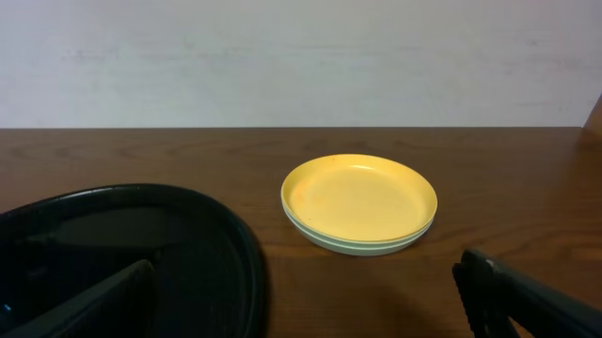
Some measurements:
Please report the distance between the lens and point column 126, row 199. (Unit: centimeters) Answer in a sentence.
The depth is 39.5 cm.
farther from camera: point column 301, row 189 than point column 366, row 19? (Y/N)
N.
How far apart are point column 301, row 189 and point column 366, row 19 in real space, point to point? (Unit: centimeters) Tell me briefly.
~32.2 cm
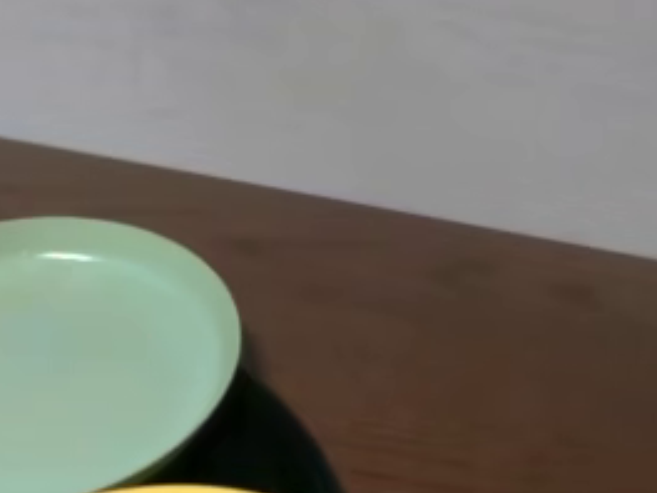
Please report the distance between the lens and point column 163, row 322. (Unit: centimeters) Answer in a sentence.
The depth is 39.8 cm.
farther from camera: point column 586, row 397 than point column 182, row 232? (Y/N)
N.
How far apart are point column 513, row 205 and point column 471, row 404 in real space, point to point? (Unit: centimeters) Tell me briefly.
~23.2 cm
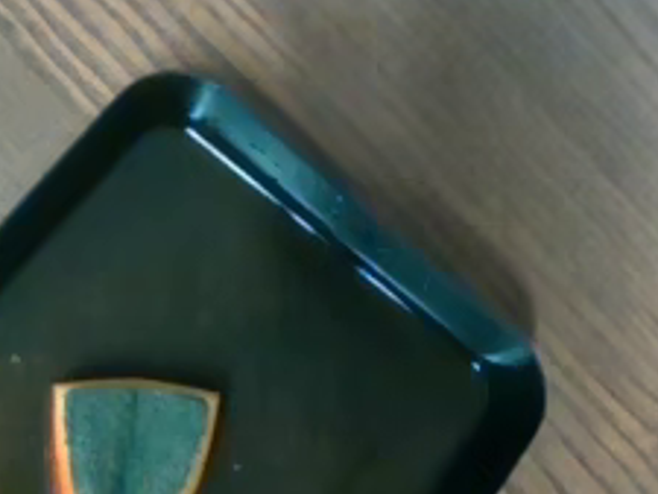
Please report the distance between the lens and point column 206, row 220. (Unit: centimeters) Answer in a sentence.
The depth is 36.2 cm.
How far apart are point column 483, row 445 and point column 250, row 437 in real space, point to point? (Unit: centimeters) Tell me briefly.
~9.0 cm
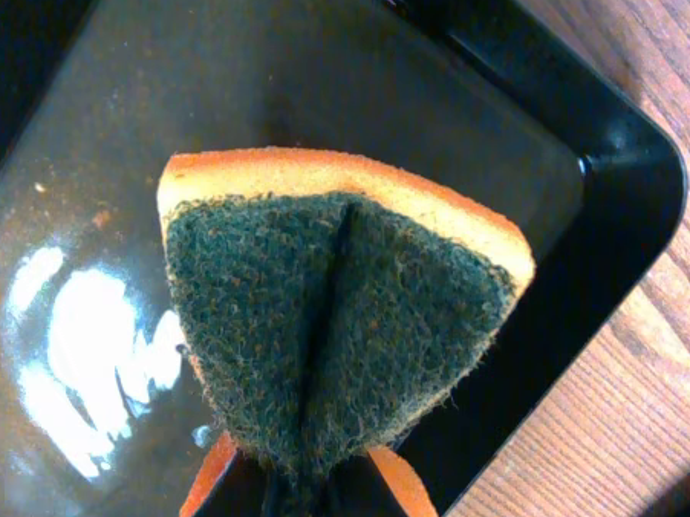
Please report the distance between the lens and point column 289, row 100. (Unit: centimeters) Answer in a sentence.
The depth is 16.3 cm.
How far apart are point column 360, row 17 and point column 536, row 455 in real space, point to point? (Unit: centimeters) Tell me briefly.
~19.2 cm
